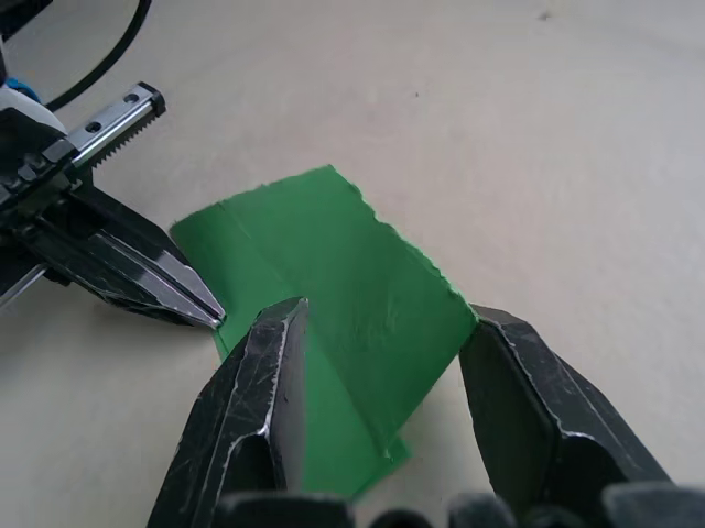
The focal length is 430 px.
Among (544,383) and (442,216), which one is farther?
(442,216)

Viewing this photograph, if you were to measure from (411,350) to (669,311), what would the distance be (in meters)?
0.063

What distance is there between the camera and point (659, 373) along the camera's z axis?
9.6 centimetres

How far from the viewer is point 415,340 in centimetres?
10.3

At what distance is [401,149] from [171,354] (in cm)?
11.3

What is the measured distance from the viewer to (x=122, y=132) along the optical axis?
0.513 ft

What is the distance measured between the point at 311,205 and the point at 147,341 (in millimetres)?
81

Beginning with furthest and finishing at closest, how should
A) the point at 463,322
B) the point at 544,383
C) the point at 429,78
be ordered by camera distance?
the point at 429,78 > the point at 463,322 > the point at 544,383

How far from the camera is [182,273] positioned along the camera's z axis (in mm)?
144

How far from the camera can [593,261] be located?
0.115 m

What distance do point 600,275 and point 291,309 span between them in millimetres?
82

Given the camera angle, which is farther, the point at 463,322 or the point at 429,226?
the point at 429,226

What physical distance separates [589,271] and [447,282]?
3.8cm

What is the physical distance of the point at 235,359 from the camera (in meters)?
0.072

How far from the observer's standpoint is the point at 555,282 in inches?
4.52

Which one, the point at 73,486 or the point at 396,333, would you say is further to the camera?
the point at 73,486

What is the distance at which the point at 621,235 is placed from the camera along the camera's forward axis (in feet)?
0.380

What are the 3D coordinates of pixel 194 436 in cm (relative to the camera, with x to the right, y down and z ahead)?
(-2.3, 2.5, 6.1)

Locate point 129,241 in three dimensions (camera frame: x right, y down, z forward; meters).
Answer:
(-0.076, -0.007, 0.145)

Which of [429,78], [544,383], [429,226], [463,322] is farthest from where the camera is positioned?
[429,78]

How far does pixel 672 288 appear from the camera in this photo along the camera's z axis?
0.105 m

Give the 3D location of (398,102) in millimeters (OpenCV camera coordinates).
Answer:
(18, -64, 173)

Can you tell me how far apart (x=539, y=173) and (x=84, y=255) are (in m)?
0.151
